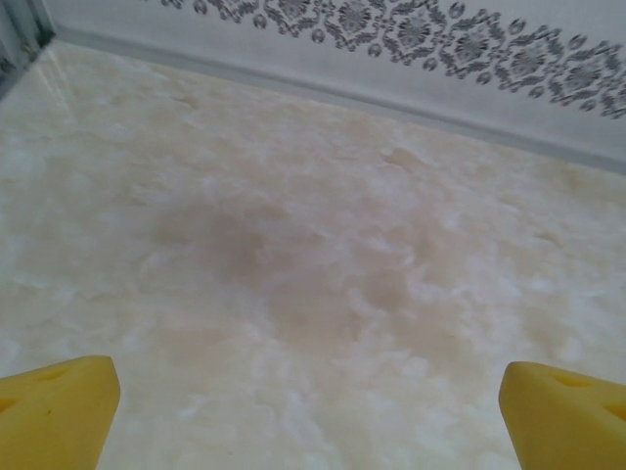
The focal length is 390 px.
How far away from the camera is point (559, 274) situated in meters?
0.338

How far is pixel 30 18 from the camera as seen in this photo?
389 millimetres

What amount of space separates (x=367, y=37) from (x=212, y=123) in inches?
6.98

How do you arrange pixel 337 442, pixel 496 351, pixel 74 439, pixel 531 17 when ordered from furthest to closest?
pixel 531 17, pixel 496 351, pixel 337 442, pixel 74 439

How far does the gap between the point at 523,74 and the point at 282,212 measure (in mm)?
293

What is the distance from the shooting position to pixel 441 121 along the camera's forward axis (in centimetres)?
41.9

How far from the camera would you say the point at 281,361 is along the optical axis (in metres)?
0.260

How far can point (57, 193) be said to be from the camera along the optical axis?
296 millimetres

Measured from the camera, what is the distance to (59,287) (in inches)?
10.23

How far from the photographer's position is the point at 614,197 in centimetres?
40.3

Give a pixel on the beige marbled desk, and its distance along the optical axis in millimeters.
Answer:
(293, 245), 308 millimeters

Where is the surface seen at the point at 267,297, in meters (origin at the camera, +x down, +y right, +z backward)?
(0.043, -0.028, -0.282)

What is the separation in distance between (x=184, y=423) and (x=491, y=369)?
0.712 ft

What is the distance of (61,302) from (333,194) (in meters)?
0.222

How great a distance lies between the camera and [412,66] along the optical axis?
1.313 feet

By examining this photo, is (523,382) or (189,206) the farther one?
(189,206)

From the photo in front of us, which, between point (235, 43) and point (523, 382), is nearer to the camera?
point (523, 382)

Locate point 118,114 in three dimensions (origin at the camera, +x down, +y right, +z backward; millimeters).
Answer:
(-113, -171, -348)
